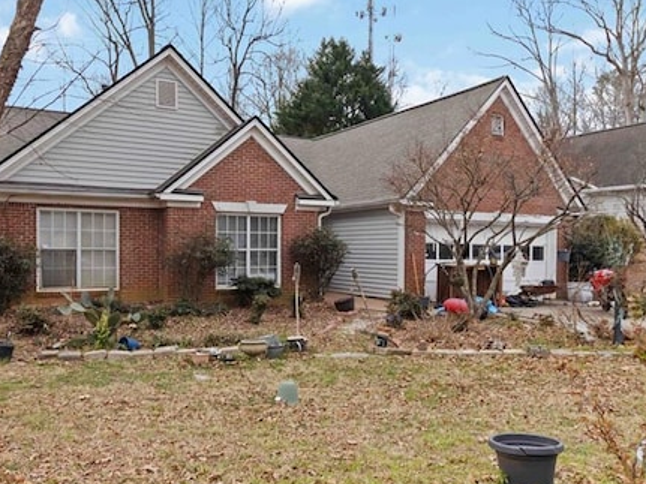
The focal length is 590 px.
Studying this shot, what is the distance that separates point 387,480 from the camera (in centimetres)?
432

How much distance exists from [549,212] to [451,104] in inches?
184

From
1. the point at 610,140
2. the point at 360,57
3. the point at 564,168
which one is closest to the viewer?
the point at 564,168

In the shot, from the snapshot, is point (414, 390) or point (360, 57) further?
point (360, 57)

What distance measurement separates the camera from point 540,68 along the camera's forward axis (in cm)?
3628

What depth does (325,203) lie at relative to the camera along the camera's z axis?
16427 mm

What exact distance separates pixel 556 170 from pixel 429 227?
3869 mm

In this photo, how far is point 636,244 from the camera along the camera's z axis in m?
20.8

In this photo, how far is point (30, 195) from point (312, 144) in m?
13.5

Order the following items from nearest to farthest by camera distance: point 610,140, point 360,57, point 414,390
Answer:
point 414,390
point 610,140
point 360,57

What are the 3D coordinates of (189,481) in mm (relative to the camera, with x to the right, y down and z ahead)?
(-981, 1762, 4214)

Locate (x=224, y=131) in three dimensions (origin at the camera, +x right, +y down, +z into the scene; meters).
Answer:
(-2.83, -3.14, 16.80)

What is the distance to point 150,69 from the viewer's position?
15592 mm

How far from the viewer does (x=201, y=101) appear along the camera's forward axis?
1645cm

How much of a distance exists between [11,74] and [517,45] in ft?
101

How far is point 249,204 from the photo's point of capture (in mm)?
15331

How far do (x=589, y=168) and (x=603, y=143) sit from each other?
14854 mm

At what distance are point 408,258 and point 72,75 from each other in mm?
9858

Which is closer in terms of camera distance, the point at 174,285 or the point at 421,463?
the point at 421,463

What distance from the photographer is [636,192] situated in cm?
2034

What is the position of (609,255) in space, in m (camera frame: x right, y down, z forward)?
(8.75, 0.44, 19.03)

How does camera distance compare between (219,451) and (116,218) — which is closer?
(219,451)

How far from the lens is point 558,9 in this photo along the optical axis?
115 ft
